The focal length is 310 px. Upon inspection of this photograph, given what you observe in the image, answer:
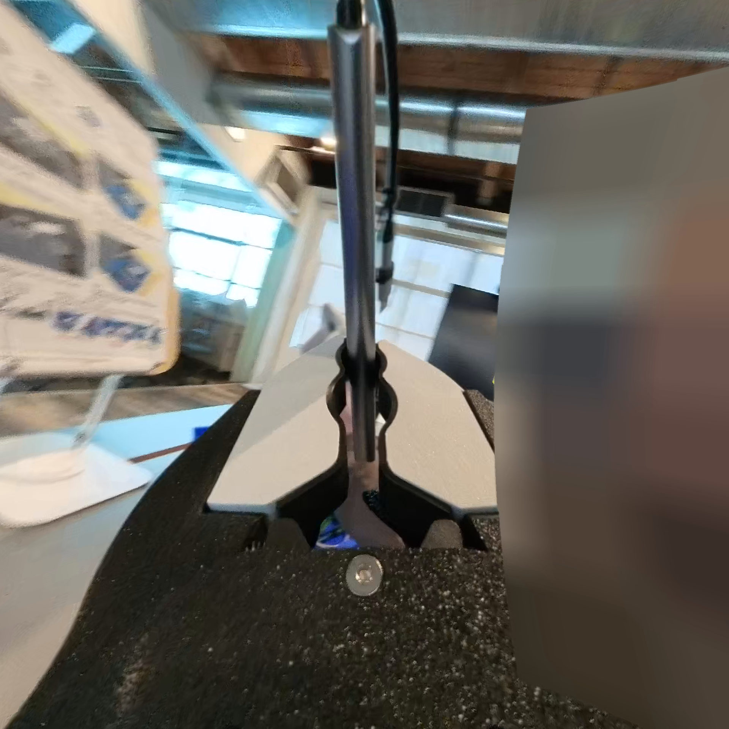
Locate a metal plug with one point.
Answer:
(384, 276)

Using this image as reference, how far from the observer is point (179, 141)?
12.909 ft

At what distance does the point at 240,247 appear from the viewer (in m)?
4.960

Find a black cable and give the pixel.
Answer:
(390, 130)

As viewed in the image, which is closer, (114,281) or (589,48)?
(114,281)

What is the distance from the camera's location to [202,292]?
433.7 centimetres

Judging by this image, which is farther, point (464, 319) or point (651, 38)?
point (464, 319)

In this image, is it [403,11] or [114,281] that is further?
[403,11]

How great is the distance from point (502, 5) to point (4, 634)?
99.55 inches

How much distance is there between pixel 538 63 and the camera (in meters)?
2.231

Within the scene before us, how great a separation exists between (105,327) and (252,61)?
3940 millimetres

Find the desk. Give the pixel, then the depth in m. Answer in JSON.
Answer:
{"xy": [35, 591], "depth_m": 0.280}

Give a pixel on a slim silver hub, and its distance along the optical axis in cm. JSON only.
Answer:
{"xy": [353, 236], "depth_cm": 8.2}

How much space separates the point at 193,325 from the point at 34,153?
161.15 inches

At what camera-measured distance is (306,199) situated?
440.9cm

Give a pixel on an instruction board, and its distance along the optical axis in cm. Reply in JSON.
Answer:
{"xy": [79, 236], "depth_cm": 41.9}

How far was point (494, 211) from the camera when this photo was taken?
3.403m

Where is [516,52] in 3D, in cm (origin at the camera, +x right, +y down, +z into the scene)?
(110.2, -226.8, 222.1)

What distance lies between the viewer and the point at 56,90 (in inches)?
16.30

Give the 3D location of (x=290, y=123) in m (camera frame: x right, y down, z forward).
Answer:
(-0.646, -2.101, 2.664)

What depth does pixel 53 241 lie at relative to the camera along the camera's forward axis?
388 mm

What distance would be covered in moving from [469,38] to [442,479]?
8.126 ft
